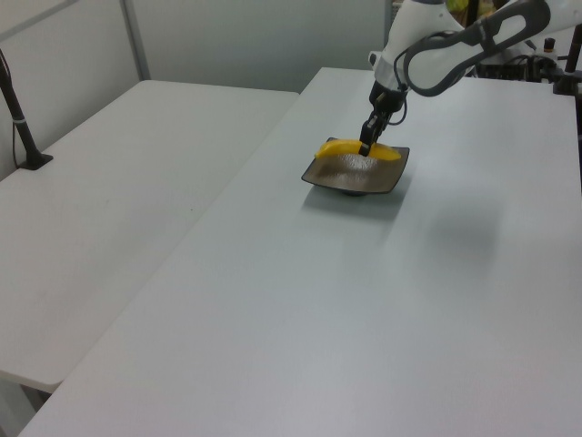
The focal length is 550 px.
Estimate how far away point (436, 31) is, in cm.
106.5
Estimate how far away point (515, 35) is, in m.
0.913
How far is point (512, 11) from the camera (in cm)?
90.3
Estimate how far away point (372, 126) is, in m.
1.185
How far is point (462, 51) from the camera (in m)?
0.958
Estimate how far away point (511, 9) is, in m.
0.904
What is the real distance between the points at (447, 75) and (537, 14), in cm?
16.8
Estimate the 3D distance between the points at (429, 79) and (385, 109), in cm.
19.3
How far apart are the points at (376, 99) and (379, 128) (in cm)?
7.2
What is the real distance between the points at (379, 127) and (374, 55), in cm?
15.2
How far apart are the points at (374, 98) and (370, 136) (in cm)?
8.0
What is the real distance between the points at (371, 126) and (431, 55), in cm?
23.6
